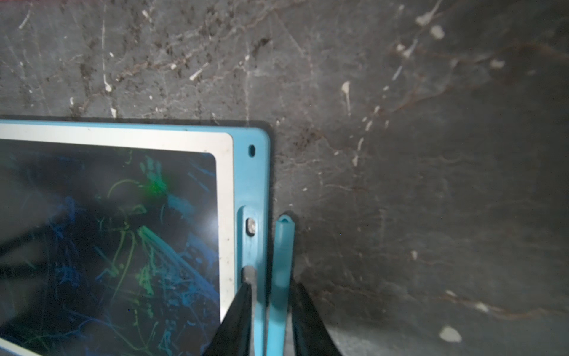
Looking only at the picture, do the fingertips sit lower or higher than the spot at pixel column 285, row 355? In the picture, the fingertips appear higher than the spot at pixel column 285, row 355.
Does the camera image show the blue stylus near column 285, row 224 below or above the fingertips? The blue stylus near column 285, row 224 appears above the fingertips in the camera image.
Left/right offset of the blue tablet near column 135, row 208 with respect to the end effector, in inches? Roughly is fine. Maybe 3 in to the left.
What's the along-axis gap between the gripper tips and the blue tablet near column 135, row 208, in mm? 29 mm more.
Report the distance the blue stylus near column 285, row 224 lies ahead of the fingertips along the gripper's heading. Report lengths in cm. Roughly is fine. Roughly 1 cm ahead of the tips.
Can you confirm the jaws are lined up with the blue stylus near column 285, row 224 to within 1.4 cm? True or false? false
